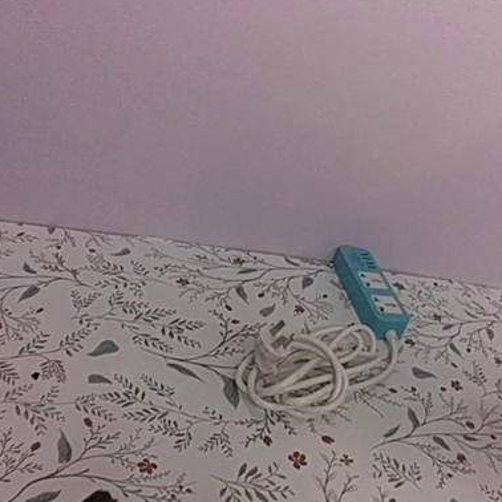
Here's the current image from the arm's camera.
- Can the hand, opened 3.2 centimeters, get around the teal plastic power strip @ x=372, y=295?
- Nope
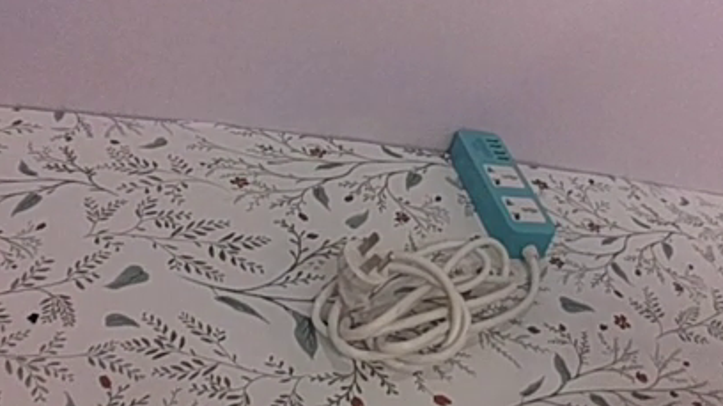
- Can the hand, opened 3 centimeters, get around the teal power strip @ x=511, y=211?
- Nope
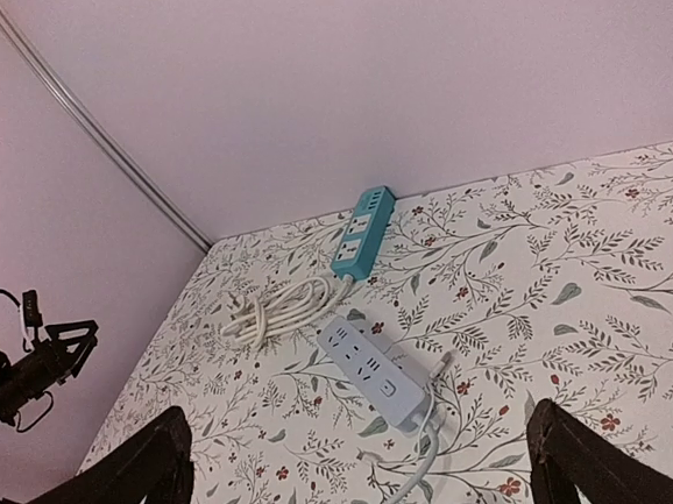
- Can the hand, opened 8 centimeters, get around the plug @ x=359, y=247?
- Yep
